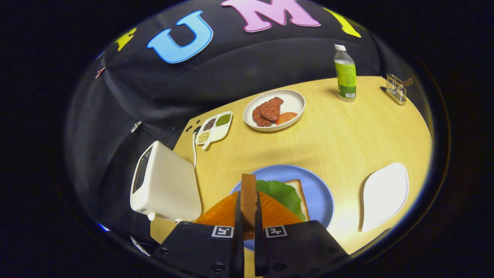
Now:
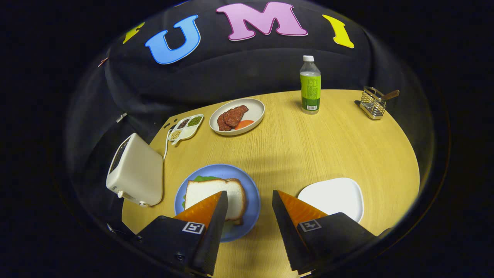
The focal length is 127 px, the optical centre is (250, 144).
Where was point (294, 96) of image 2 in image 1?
[325, 85]
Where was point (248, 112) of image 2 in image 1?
[284, 104]
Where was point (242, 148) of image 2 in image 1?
[292, 144]
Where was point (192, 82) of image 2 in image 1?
[211, 79]
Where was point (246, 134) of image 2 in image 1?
[290, 127]
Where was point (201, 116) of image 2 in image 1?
[229, 114]
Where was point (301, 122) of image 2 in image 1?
[344, 111]
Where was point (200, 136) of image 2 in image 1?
[234, 136]
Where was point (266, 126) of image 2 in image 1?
[310, 117]
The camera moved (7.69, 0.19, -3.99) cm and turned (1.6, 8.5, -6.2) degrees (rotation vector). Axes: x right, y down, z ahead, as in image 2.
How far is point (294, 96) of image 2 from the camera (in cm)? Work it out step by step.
Same point in image 1: (325, 85)
Lens distortion: too large to triangulate
Estimated depth: about 46.8 cm
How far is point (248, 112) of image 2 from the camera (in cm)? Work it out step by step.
Same point in image 1: (284, 104)
Lens distortion: too large to triangulate
Estimated depth: about 44.5 cm
